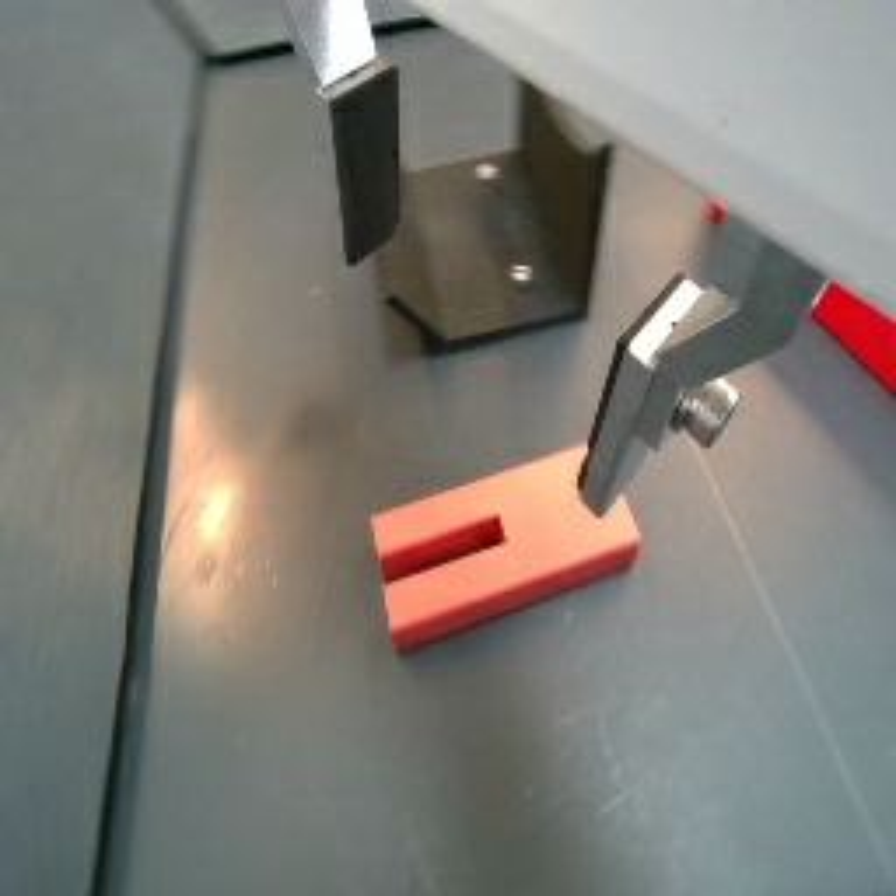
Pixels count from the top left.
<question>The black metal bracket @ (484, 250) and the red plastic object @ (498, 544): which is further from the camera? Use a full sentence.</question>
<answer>Of the black metal bracket @ (484, 250) and the red plastic object @ (498, 544), the one farther from the camera is the black metal bracket.</answer>
